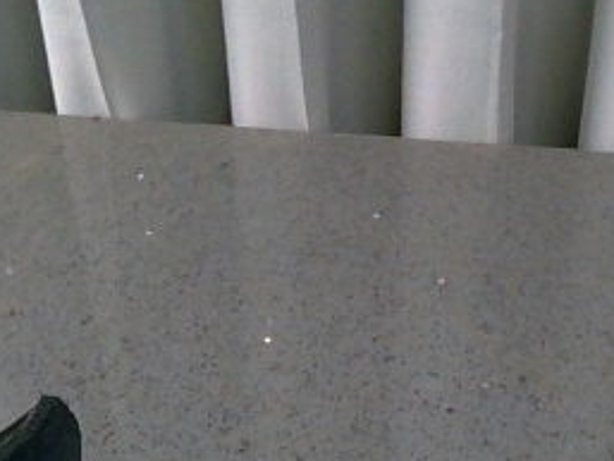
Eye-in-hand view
Tell which is farther away: the point at (48, 149) or the point at (514, 361). Reply in plain English.
Answer: My answer is the point at (48, 149).
I want to know how far the point at (53, 450) is from the camera. Reply in plain English.
Answer: Roughly 9.5 cm from the viewpoint.
Which has the larger depth value, the point at (130, 161) or the point at (612, 283)? Reply in plain English.
Answer: The point at (130, 161), by depth.
From this vantage point, how far off is the point at (469, 256)? Reply in plain English.
Answer: About 56.9 cm.
How much distance separates the camera from the point at (383, 77)? Reply in plain English.
Answer: It's 72.1 cm away.
How far is the point at (514, 361) away from the point at (130, 161)? Reply in plain English.
Answer: It's about 33.4 cm.
In three-dimensional space, how far apart are the point at (612, 283) and the point at (53, 450)? Reply in plain English.
Answer: Somewhere around 49.0 cm.
